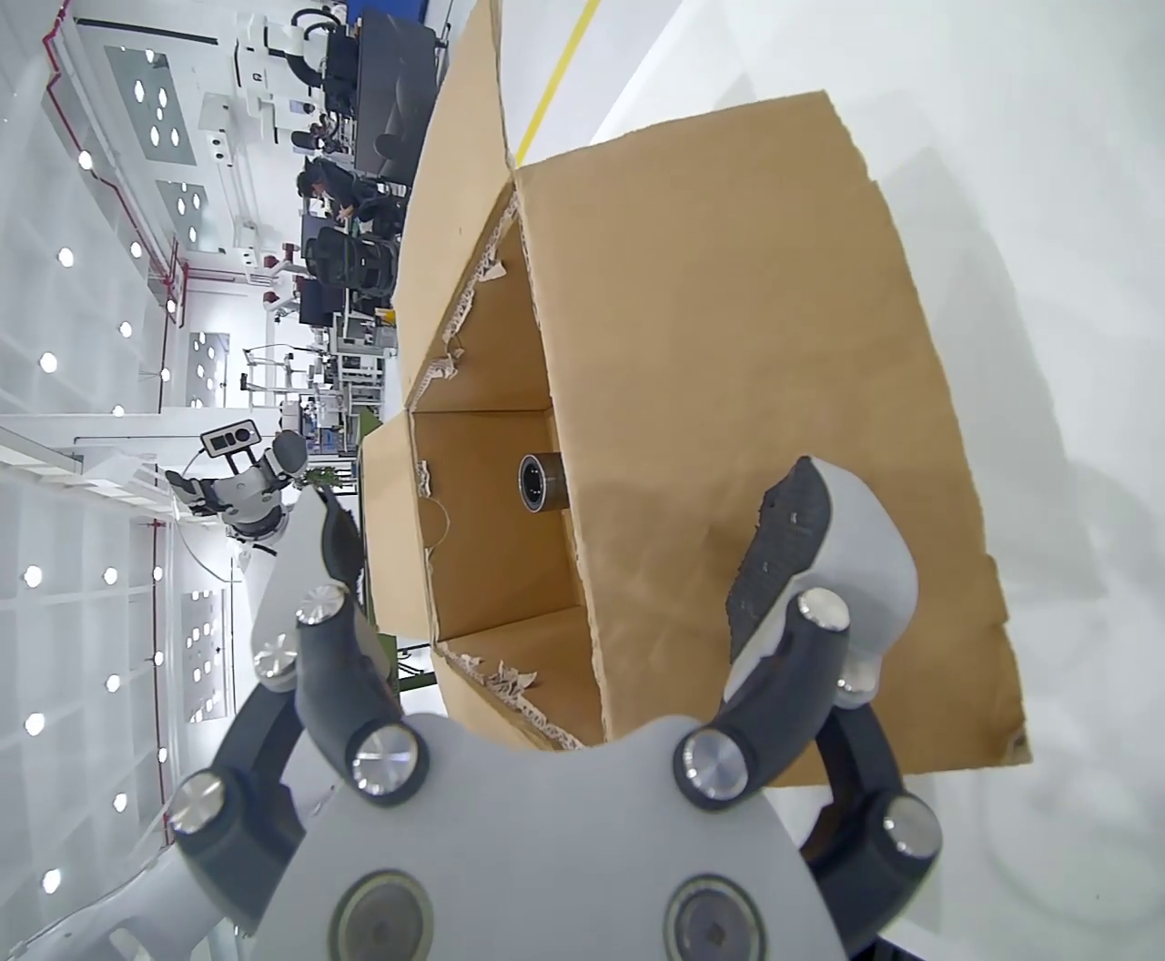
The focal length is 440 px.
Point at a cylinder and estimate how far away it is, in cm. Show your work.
Position in the image: (540, 471)
Edges: (539, 454), (545, 512)
Span in pixels = √((545 - 539)² + (512 - 454)²) = 58 px
Real span ≈ 5.0 cm
Distance = focal length × real span / span in pixels = 440 × 5.0 / 58 = 37.9 cm
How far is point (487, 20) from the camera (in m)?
0.191
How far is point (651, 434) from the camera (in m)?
0.136
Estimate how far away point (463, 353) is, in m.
0.319
